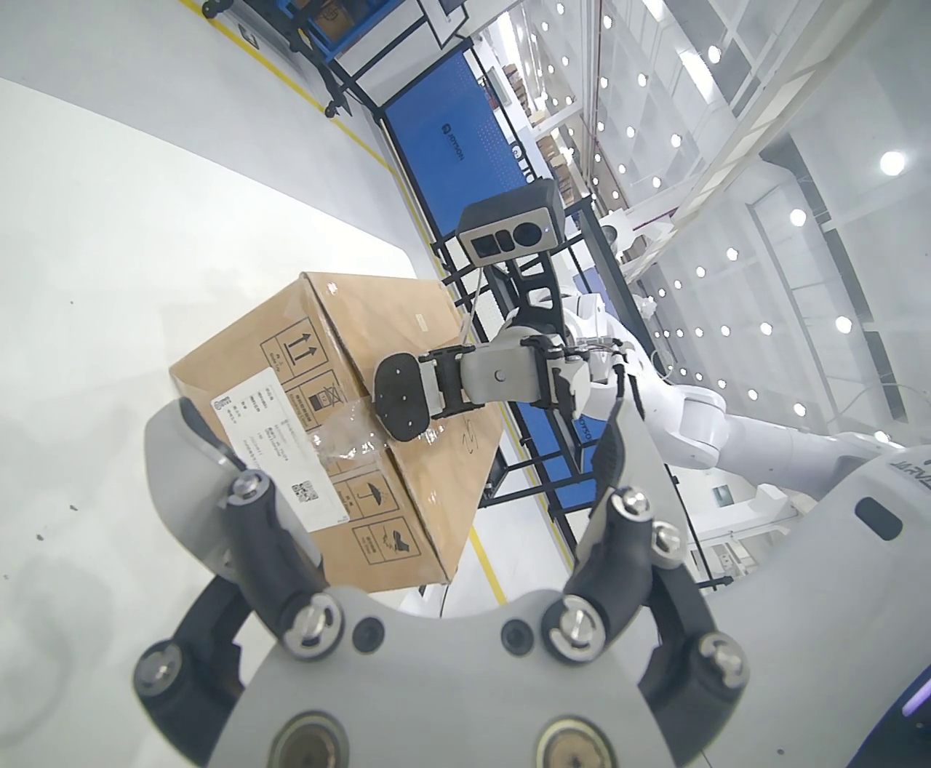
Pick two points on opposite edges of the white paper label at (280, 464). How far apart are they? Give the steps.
Actual size ~ 12.8 cm
Edge pixels: (239, 384), (315, 530)
Size in pixels = sqrt((315 - 239)**2 + (530 - 384)**2) = 165 px
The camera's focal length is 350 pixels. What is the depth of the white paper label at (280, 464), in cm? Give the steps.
Distance from the camera = focal length * actual size / size in pixels = 350 * 12.8 / 165 = 27.2 cm
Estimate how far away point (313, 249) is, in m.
0.535
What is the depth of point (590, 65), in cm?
490.9
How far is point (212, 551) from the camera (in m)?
0.075
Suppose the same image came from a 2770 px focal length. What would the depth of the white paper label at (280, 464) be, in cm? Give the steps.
Distance from the camera = focal length * actual size / size in pixels = 2770 * 12.8 / 165 = 214.9 cm
